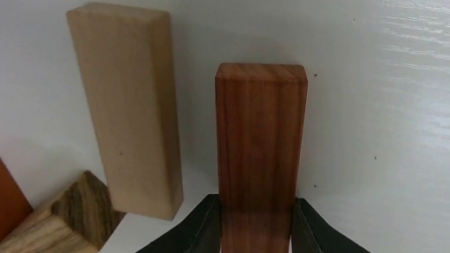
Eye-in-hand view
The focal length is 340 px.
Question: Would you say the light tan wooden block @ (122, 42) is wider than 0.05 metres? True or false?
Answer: False

